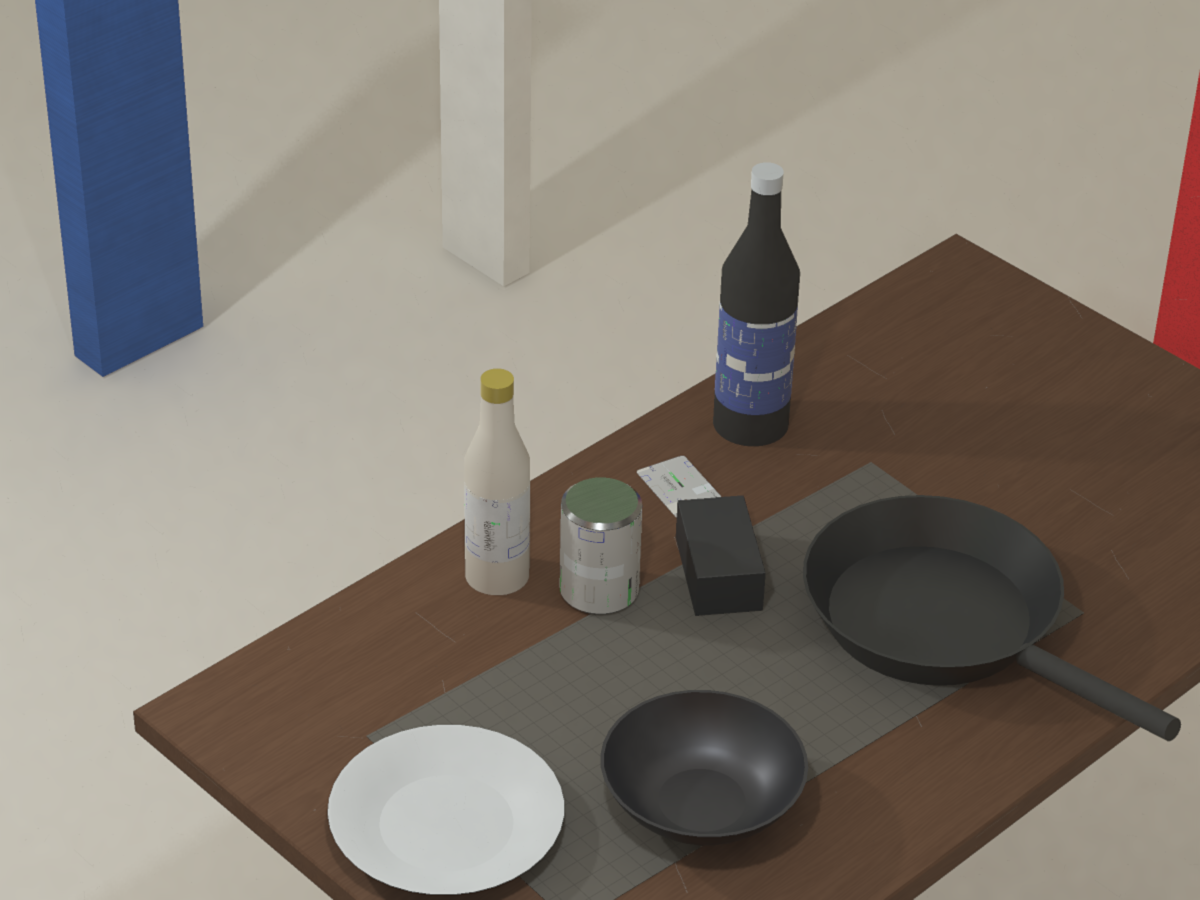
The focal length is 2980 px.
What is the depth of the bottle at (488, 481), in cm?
270.5
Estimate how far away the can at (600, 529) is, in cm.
278.3
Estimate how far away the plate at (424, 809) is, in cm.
252.3
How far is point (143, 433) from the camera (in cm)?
397.8
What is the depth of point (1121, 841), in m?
3.43
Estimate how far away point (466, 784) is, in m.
2.58
